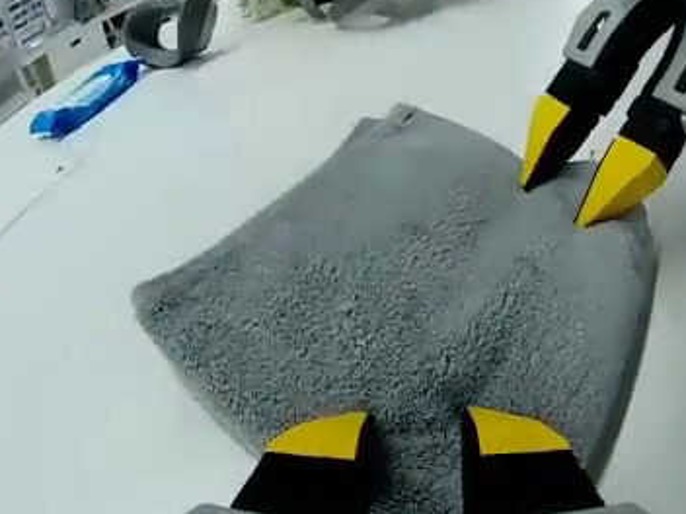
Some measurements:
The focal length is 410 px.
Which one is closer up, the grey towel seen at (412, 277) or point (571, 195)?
the grey towel seen at (412, 277)

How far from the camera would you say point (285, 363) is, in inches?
5.2 inches

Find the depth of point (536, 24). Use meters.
0.432 meters

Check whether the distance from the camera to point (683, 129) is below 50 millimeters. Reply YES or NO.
NO

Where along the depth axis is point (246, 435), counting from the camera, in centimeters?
12.5 centimeters

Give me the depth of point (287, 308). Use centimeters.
14.5 centimeters

